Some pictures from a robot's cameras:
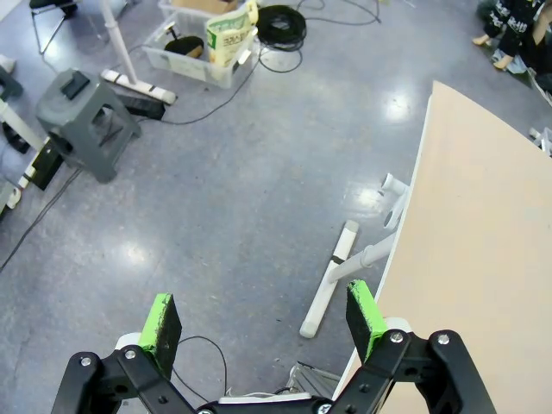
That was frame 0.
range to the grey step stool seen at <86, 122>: 1.1 metres
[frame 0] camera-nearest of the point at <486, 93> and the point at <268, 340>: The point at <268, 340>
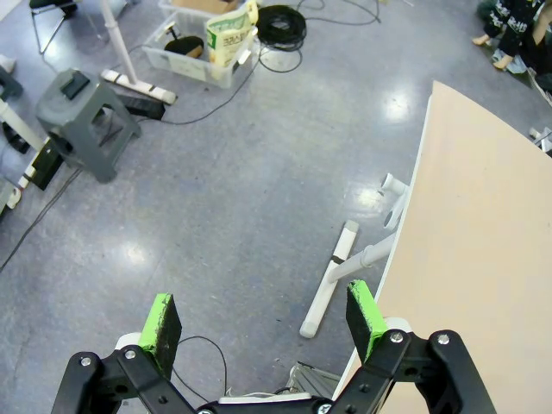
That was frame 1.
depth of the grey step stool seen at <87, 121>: 1.1 metres
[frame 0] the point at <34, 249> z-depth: 1.3 metres
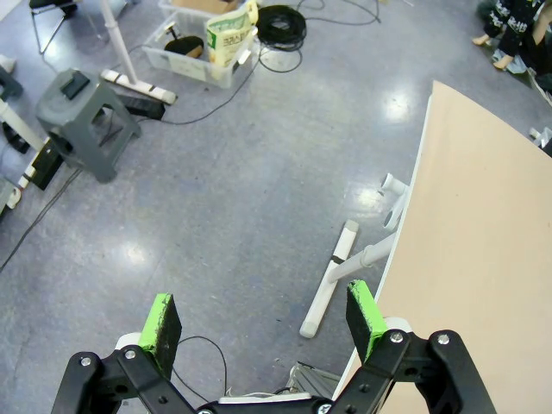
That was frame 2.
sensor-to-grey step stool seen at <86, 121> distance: 1.1 metres
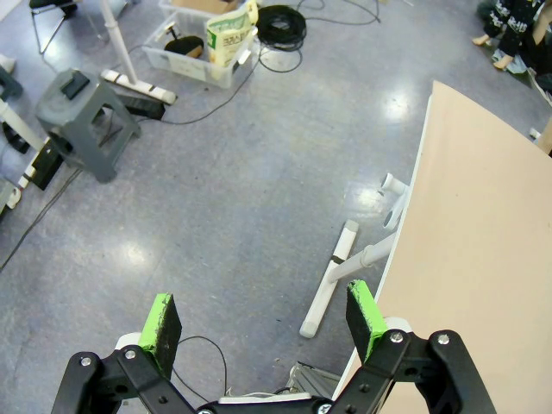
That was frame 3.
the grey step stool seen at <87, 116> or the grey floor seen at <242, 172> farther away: The grey floor
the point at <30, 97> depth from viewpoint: 1.6 metres
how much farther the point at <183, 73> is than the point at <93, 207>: 0.2 metres
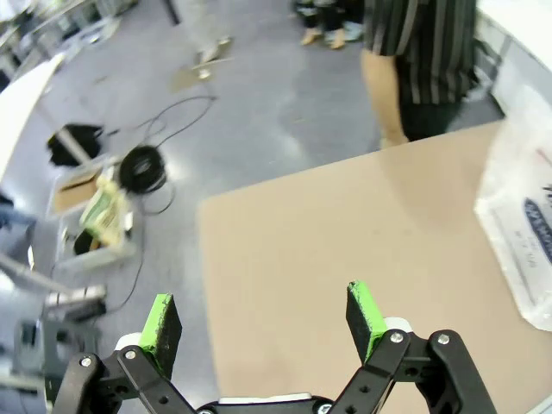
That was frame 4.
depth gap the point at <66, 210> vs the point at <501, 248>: 1.2 metres
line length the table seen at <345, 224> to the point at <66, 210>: 1.8 metres
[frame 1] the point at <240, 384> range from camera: 1.1 metres
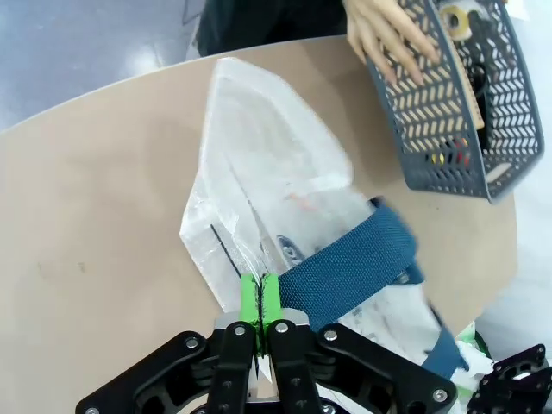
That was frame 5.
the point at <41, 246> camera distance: 0.3 metres
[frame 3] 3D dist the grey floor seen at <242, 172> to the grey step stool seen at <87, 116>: 0.7 metres
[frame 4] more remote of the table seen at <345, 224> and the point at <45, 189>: The point at <45, 189>
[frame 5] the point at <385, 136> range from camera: 0.4 metres
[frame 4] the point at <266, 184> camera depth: 0.6 metres
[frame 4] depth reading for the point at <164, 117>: 2.2 metres
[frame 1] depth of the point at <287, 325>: 1.2 metres
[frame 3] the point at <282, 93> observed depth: 1.6 metres
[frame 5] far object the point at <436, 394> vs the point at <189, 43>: The point at <189, 43>
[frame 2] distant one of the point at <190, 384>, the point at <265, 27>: The point at <265, 27>
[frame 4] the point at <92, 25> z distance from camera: 3.3 metres
